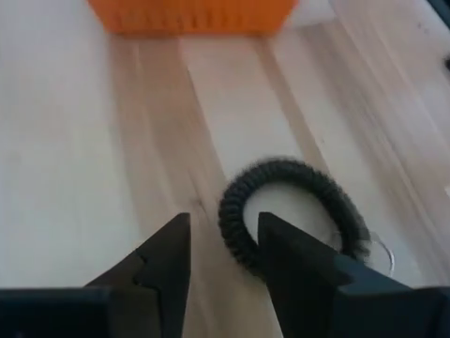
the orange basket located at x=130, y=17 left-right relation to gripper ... Left
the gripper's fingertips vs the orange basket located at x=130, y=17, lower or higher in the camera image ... Lower
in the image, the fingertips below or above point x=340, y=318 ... Above
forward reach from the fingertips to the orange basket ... 0.064 m
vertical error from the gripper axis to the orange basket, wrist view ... 0.075 m up
